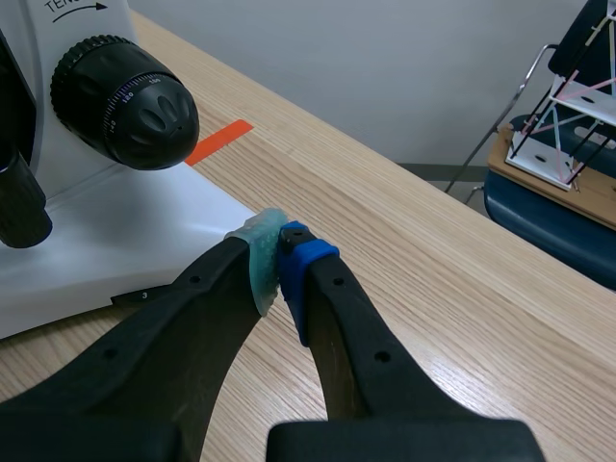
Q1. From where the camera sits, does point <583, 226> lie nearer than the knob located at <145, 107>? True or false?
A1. false

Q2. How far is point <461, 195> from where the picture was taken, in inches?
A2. Close to 53.4 inches.

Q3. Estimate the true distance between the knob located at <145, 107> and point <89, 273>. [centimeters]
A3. Approximately 10.4 centimeters.

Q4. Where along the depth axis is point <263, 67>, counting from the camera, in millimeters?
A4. The camera is 1101 millimeters from point <263, 67>.

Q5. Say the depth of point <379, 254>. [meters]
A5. Estimated at 0.307 meters.

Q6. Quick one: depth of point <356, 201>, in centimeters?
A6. Somewhere near 34.1 centimeters.

